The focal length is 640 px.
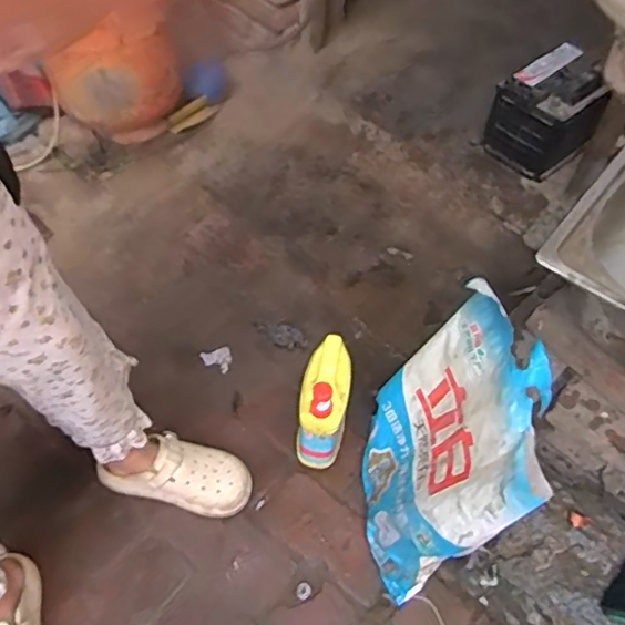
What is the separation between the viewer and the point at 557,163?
1452 millimetres

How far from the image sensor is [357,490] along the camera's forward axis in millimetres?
1055

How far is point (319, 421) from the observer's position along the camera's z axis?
94.8cm

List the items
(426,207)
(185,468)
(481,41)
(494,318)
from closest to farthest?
(494,318) → (185,468) → (426,207) → (481,41)

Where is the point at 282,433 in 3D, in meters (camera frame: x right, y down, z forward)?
(-0.053, 0.213, 1.126)

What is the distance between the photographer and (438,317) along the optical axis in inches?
51.22

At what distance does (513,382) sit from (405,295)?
0.54 m

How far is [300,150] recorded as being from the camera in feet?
5.33

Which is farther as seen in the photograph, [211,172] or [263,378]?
[211,172]

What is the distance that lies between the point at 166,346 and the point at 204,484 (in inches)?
13.14

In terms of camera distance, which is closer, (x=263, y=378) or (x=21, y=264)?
(x=21, y=264)

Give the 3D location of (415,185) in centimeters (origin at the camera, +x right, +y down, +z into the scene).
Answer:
(24.2, -30.0, 151.6)

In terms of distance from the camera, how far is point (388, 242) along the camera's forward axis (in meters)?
1.45

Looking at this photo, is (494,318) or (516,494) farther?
(494,318)

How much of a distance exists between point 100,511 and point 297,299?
546 mm

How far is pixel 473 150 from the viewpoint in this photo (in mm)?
1475

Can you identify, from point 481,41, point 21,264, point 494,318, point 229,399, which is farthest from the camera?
point 481,41

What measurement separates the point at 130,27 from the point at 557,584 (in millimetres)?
1302

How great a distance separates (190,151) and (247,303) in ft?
1.66

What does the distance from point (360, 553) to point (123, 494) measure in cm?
39.2

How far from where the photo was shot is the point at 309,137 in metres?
1.64

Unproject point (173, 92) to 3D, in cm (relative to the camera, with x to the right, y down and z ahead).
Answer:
(-33.4, -52.8, 154.3)

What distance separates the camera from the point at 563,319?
933mm
